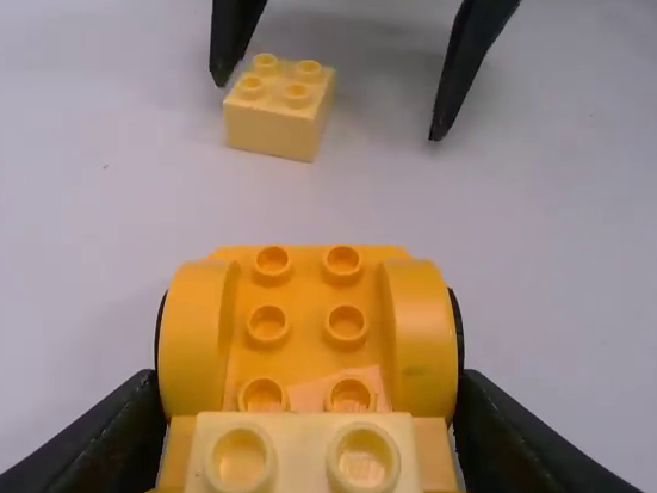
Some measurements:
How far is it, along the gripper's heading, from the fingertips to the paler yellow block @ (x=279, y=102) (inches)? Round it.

4

